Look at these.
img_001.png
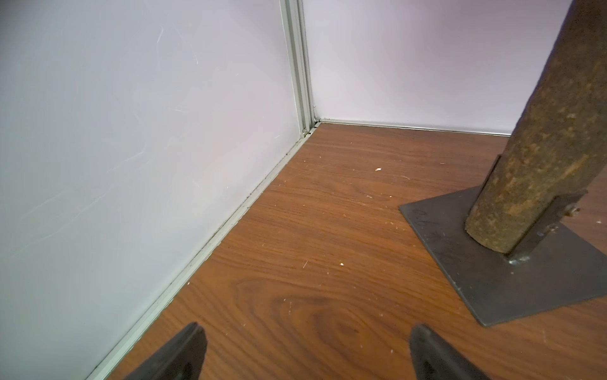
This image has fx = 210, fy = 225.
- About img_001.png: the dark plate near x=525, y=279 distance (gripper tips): 9 in
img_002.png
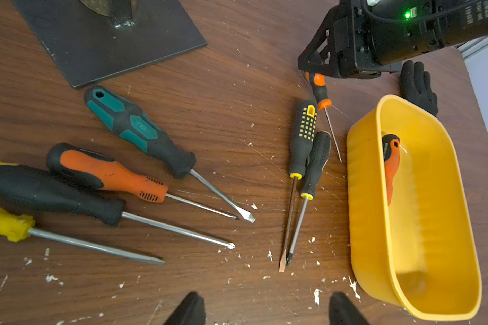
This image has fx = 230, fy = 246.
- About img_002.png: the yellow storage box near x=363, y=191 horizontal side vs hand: right
